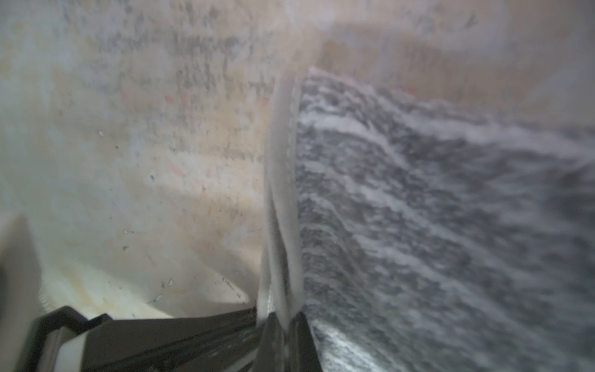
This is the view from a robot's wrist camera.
| point (224, 156) or point (296, 198) nearer camera | point (296, 198) |
| Euclidean distance point (200, 95) to point (261, 117) | 36 mm |
| camera-nearest of point (183, 278) and point (261, 117) | point (261, 117) |
| point (181, 208) observed depth | 131 mm |
| distance camera to point (262, 273) | 103 mm |
| point (200, 95) range from camera | 108 mm |
